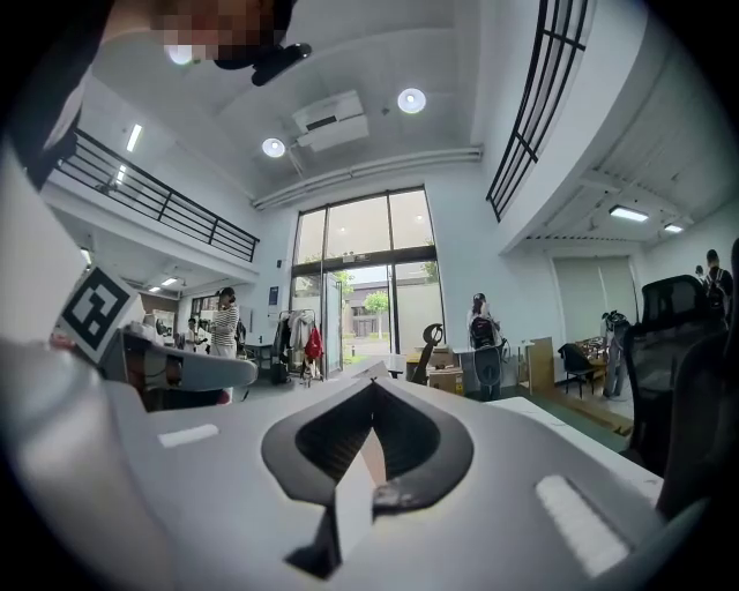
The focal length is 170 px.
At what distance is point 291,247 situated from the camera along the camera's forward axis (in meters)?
3.923

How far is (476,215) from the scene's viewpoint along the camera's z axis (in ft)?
9.517

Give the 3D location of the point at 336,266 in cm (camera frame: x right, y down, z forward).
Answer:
(-77.1, -57.2, 368.5)

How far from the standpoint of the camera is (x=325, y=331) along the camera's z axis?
3421mm

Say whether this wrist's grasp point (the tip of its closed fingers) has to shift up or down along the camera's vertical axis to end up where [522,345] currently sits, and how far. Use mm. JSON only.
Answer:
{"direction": "down", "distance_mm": 676}

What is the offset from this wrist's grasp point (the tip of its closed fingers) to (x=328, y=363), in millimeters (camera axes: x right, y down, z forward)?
(-892, 1397, 3264)

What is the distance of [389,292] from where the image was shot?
11.229 ft

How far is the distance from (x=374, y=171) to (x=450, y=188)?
5.489 ft

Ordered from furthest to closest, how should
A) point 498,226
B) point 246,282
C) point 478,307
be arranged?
1. point 246,282
2. point 498,226
3. point 478,307

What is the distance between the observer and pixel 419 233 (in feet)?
11.192

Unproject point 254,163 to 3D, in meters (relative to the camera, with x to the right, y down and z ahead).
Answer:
(-3.100, -3.409, 3.431)

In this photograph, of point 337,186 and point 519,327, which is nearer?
point 519,327

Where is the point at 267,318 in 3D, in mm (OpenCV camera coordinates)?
(-2364, 575, 3554)

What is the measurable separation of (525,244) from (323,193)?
448.6 centimetres

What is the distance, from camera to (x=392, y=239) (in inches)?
139.28

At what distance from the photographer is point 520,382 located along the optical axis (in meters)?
2.027

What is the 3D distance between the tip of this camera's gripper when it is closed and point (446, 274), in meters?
3.160

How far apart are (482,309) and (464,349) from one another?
0.757 meters

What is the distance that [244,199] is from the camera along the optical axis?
11.835 ft

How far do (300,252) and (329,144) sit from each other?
254.5 centimetres

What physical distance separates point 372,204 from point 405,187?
0.890 meters

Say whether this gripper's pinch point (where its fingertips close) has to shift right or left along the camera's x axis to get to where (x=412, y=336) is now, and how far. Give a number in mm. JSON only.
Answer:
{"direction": "right", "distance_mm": 753}

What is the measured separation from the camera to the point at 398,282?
3397 mm

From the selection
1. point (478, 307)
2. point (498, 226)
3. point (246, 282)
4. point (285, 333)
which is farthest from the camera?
point (246, 282)

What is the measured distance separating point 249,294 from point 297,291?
1329mm

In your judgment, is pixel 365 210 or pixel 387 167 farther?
pixel 365 210

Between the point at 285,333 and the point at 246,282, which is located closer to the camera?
the point at 285,333
